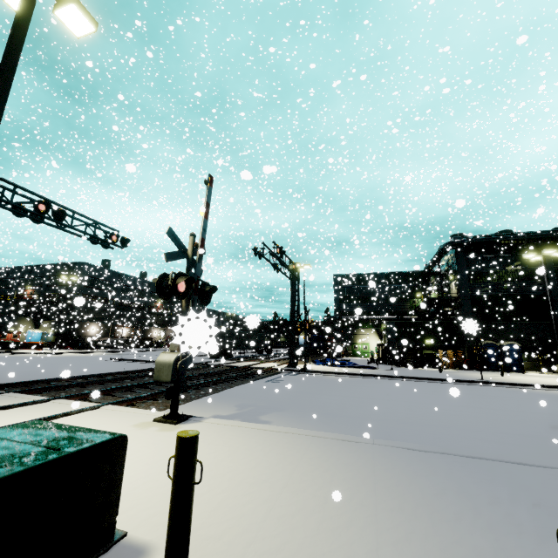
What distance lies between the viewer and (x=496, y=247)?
105 feet

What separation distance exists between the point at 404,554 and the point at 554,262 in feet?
130

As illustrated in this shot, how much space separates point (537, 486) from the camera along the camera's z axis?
438 cm

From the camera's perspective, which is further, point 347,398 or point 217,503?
point 347,398

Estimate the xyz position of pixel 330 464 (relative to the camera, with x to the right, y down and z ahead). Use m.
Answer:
(0.91, 3.26, 4.91)

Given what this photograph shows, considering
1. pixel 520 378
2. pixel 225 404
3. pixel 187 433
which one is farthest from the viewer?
pixel 520 378

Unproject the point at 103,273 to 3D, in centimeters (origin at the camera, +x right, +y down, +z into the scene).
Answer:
(-3373, -109, 5356)

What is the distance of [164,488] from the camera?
155 inches

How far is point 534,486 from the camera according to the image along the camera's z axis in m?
4.34

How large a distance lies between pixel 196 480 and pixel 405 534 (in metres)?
2.86

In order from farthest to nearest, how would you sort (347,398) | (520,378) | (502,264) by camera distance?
(502,264) > (520,378) > (347,398)

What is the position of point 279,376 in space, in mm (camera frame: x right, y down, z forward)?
(31, 6849, 19656)

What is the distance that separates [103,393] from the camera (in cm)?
1066

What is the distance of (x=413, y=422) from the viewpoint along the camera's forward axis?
882cm

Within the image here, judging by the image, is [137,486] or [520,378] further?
[520,378]

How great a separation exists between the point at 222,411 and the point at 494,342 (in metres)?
32.5

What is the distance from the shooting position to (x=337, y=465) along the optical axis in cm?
488

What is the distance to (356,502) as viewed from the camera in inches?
147

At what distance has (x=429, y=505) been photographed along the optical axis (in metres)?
3.72

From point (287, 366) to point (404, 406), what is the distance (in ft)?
44.7

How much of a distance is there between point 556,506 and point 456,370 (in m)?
29.5

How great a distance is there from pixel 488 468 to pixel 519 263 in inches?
1379

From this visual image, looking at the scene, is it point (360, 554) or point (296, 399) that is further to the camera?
point (296, 399)
